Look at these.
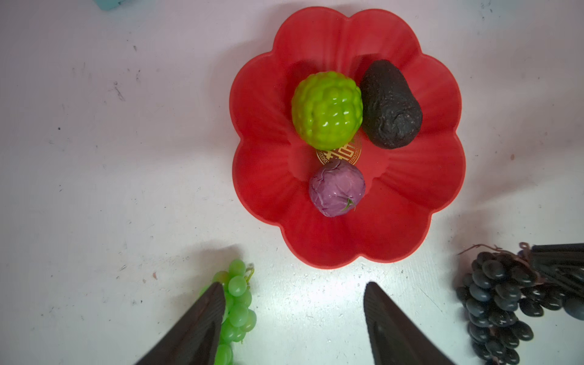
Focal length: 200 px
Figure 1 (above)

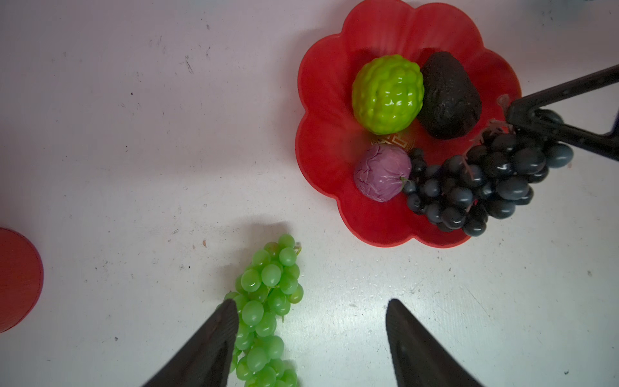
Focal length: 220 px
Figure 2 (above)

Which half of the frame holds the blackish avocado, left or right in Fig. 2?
right

